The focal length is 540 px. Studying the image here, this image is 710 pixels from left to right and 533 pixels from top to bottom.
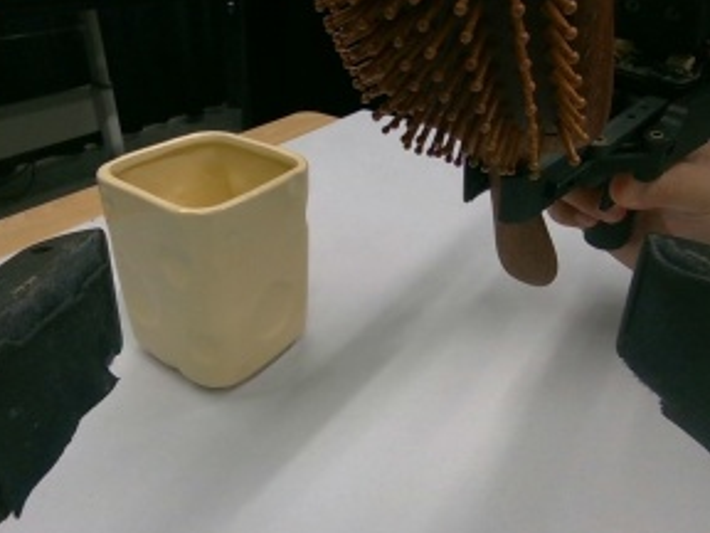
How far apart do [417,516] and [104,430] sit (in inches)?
6.12

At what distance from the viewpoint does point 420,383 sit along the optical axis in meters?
0.30

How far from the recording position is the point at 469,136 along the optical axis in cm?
16.2

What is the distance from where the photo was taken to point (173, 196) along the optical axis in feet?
0.97

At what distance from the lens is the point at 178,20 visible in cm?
216.0

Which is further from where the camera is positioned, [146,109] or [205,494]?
[146,109]

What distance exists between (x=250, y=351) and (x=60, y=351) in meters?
0.20

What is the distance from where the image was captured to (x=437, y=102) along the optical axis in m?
0.16

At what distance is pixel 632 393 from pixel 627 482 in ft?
0.21

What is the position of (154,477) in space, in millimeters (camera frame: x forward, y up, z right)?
(238, -96, -92)

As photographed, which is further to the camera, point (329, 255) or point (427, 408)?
point (329, 255)

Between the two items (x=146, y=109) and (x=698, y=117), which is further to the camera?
(x=146, y=109)

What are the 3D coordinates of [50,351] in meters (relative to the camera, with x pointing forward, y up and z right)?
(0.072, -0.012, -0.043)

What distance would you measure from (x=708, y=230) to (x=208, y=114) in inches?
99.58

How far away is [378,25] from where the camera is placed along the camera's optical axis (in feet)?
0.49

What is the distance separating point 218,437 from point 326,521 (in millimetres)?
68

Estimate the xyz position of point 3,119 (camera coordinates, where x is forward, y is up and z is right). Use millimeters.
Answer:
(1490, 423, -1012)

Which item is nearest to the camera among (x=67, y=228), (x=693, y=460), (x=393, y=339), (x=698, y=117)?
(x=698, y=117)

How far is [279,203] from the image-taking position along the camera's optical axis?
0.824 ft

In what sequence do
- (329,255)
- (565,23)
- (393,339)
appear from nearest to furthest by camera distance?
(565,23) → (393,339) → (329,255)

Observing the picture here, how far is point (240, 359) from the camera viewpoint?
0.27 meters

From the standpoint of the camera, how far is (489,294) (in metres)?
0.37

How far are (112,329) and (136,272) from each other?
18.2 centimetres
